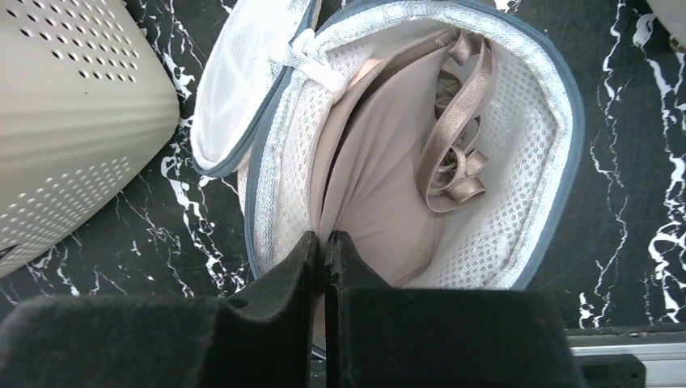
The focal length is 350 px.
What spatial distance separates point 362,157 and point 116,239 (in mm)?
315

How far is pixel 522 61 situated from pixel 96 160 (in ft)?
0.818

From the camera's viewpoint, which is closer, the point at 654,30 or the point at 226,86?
the point at 226,86

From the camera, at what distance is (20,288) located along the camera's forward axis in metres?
0.386

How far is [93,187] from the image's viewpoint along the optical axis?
0.862ft

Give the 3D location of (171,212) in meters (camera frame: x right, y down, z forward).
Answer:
(-0.164, 0.014, 0.333)

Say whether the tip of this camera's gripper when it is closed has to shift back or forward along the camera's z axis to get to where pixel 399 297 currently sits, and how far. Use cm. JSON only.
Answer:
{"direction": "back", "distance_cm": 11.5}

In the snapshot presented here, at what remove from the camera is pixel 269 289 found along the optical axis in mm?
82

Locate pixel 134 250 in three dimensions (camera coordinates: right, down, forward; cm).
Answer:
(-21.1, 5.4, 35.2)

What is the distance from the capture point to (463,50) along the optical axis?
0.478ft

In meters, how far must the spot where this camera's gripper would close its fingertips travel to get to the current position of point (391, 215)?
0.039

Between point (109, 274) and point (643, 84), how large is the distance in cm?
50.4

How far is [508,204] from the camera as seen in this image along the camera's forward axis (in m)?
0.155

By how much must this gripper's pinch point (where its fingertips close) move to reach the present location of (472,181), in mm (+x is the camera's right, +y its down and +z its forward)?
(71, -25, 21)

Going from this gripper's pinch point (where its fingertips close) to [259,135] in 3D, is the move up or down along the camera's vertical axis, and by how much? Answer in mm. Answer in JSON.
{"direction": "up", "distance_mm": 42}

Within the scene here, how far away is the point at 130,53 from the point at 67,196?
0.111m

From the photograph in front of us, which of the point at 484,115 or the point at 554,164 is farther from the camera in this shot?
the point at 484,115

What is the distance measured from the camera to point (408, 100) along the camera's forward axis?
15.5cm

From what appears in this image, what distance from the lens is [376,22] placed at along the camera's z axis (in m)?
0.127

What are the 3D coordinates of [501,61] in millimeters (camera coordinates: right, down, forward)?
(67, -57, 147)

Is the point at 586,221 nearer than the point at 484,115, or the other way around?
the point at 484,115

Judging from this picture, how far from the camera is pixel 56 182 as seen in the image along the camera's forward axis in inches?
8.28

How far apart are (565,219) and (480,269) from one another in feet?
0.590

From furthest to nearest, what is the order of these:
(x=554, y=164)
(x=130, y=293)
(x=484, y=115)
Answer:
(x=130, y=293), (x=484, y=115), (x=554, y=164)

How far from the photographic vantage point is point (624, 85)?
0.833ft

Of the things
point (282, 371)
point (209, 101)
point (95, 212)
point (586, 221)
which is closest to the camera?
point (282, 371)

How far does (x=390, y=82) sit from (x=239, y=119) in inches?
2.92
